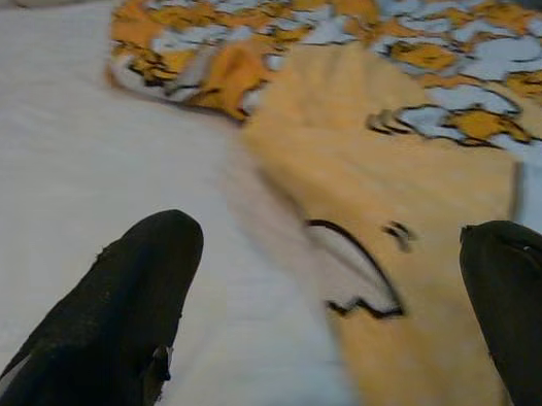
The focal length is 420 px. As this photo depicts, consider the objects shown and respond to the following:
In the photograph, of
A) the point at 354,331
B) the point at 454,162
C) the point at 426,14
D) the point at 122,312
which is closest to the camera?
the point at 122,312

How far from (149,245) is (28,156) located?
0.543 meters

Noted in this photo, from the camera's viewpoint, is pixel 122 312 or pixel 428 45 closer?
pixel 122 312

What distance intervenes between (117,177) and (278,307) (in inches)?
10.40

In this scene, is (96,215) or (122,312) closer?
(122,312)

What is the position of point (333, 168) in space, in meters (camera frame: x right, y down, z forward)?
(0.054, -0.029, 0.359)

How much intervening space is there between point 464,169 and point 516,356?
1.029ft

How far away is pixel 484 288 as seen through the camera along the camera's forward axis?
87 millimetres

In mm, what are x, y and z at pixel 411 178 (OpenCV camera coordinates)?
(119, -20, 346)

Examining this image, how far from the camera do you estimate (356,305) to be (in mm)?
306

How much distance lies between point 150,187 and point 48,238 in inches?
4.40

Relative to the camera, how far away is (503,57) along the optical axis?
68.7cm

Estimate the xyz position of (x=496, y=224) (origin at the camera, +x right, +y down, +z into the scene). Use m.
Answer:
(0.050, 0.005, 0.090)

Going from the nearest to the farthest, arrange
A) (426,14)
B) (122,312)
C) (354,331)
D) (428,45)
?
(122,312) → (354,331) → (428,45) → (426,14)

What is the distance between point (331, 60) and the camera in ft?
1.707

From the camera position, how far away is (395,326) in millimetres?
291

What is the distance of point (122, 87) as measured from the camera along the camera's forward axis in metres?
0.689

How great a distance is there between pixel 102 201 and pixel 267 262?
0.669 feet

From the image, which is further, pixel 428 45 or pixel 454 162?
pixel 428 45

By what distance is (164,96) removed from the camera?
0.624 metres

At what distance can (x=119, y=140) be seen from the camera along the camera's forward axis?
560mm

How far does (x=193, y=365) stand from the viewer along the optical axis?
31.5 cm

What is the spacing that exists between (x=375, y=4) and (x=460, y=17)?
0.603 ft
